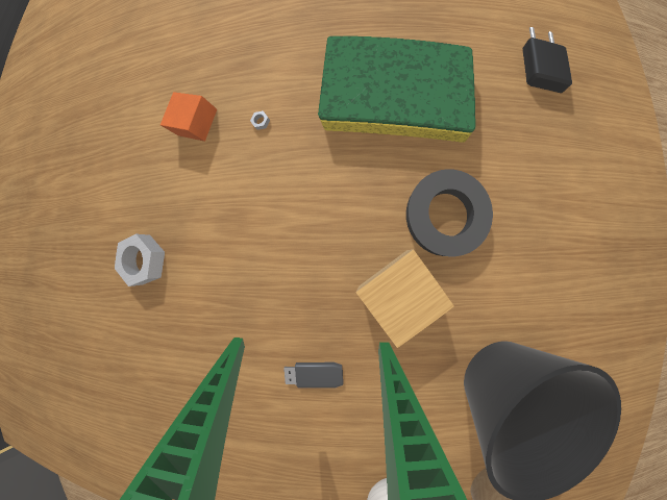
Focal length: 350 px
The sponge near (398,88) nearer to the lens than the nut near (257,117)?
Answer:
yes
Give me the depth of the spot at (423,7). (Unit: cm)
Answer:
24.4 centimeters
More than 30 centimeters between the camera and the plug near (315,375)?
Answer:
no
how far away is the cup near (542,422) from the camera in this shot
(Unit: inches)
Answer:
7.4 inches
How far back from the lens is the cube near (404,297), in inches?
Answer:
8.0 inches
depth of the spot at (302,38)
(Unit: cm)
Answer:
25.7 centimeters
